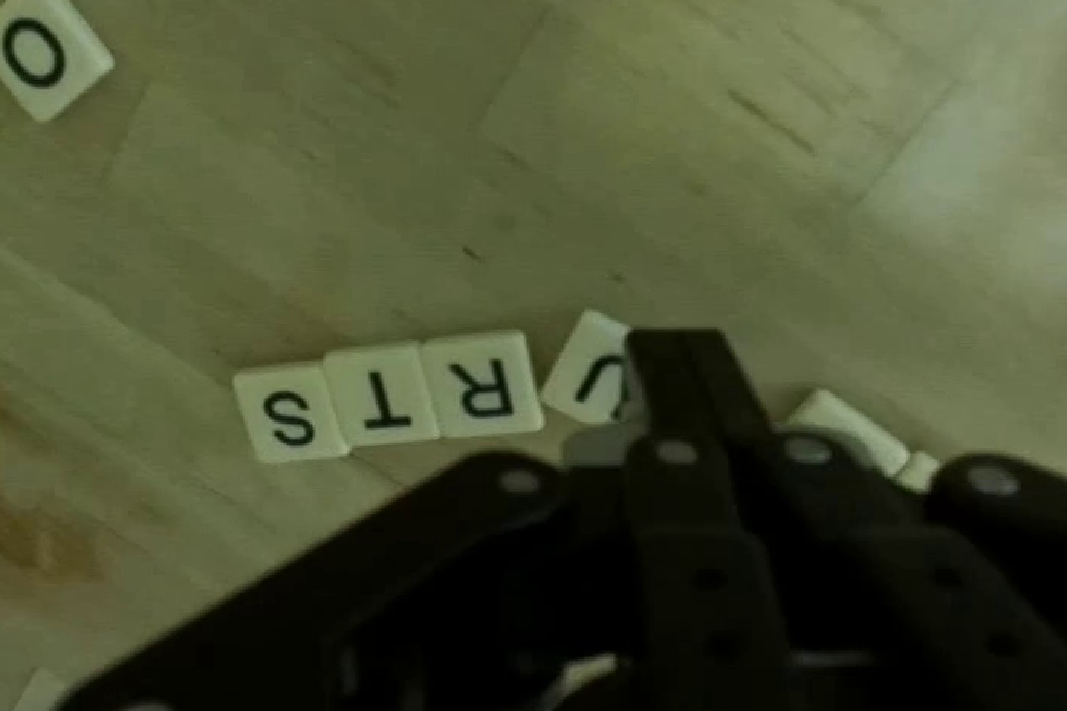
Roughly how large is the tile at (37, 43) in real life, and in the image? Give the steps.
True span ~ 1.9 cm
Edge pixels: (5, 2), (79, 96)
Span in pixels = sqrt((79 - 5)**2 + (96 - 2)**2) = 120 px
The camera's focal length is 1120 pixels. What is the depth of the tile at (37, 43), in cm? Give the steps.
Distance = focal length * true span / span in pixels = 1120 * 1.9 / 120 = 17.7 cm
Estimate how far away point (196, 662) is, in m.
0.09
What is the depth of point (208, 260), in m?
0.20
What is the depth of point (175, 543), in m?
0.23
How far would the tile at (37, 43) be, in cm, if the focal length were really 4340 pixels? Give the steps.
Distance = focal length * true span / span in pixels = 4340 * 1.9 / 120 = 68.7 cm
